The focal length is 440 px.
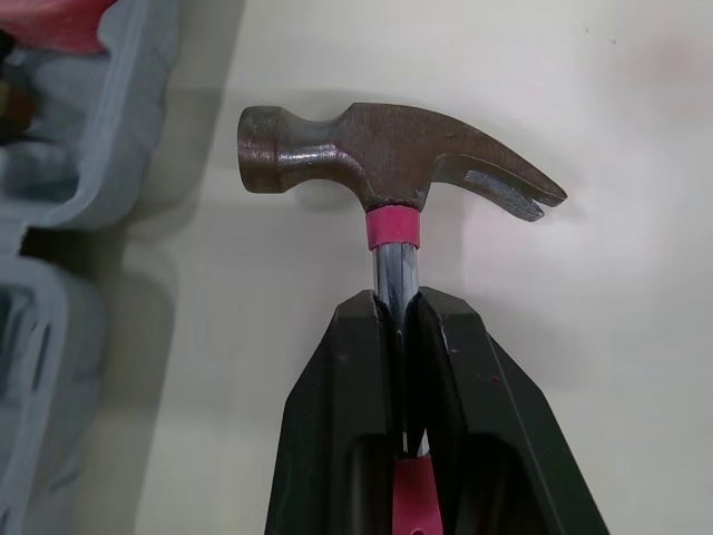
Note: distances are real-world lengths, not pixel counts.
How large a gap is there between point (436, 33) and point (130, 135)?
0.290 feet

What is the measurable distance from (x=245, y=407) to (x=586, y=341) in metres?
0.090

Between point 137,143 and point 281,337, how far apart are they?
0.062 m

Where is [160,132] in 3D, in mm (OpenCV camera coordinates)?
(-53, -38, 119)

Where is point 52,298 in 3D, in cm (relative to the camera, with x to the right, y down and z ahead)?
(-6.9, 0.7, 9.9)

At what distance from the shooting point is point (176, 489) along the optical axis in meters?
0.108

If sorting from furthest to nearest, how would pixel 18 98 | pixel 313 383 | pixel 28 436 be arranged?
pixel 18 98 > pixel 28 436 > pixel 313 383

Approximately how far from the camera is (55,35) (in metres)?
0.115

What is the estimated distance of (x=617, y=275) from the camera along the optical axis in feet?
0.376

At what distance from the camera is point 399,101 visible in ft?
0.406

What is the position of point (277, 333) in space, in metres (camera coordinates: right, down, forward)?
(-0.020, 0.017, 0.113)

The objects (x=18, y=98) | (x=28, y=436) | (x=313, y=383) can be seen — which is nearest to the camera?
(x=313, y=383)

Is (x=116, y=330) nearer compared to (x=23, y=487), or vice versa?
(x=23, y=487)

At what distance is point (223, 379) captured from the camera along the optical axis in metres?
0.111

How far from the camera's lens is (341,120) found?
10.2 centimetres

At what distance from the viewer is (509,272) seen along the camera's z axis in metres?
0.117

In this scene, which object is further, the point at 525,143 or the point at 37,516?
the point at 525,143

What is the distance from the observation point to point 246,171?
0.333 ft

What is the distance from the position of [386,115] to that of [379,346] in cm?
5.8

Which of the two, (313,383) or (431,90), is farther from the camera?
(431,90)

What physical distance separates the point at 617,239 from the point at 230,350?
0.108 meters

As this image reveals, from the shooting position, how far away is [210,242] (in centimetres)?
11.6

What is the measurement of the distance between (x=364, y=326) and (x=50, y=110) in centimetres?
10.9
